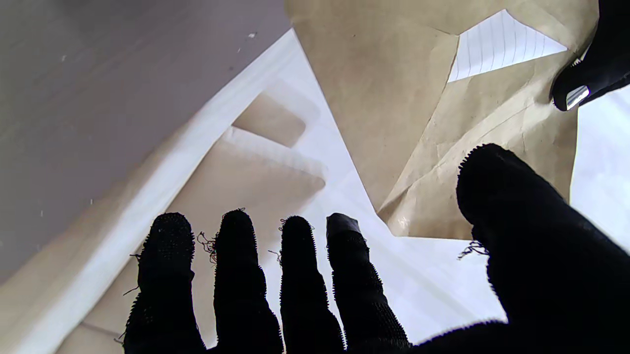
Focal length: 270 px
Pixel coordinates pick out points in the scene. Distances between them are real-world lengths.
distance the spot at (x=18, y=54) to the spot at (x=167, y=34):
13.0 cm
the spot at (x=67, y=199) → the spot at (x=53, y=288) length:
18.8 cm
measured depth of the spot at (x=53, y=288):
41.9 cm
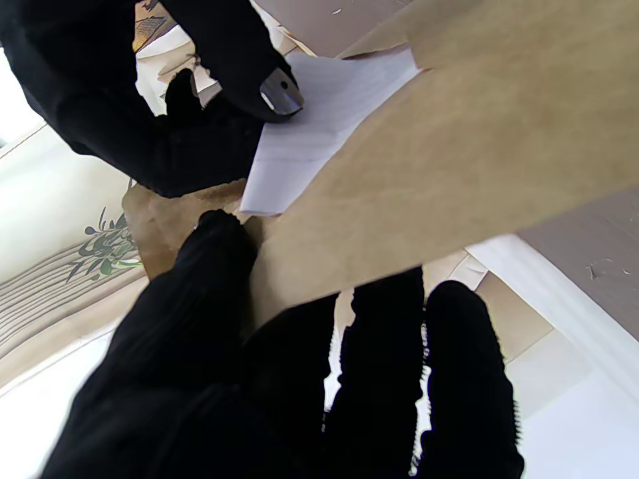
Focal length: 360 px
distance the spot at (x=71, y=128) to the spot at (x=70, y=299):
64.1 cm
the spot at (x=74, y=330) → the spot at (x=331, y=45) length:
67.8 cm
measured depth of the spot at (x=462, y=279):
48.9 cm
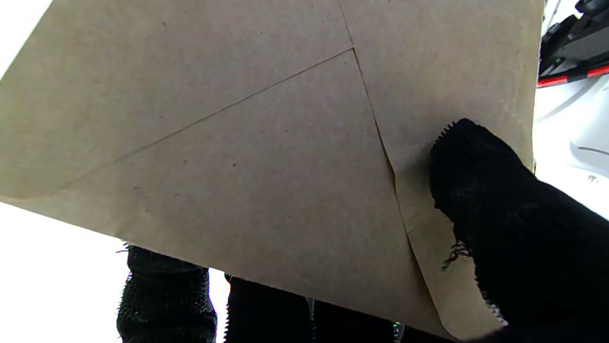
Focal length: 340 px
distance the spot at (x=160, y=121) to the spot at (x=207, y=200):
2.1 cm
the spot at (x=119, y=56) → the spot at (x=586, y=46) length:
22.9 cm
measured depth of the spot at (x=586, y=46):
17.8 cm
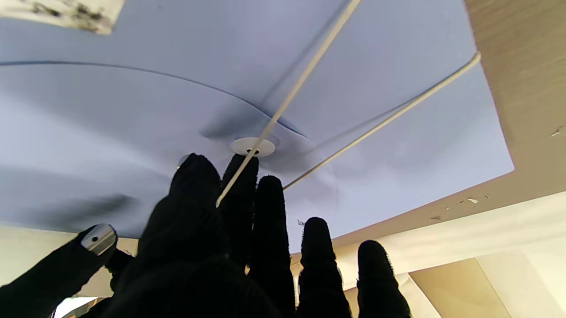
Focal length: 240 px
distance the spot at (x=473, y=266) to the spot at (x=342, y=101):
37.4 cm
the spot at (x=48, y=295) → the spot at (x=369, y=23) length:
17.6 cm
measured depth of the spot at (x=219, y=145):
12.8 cm
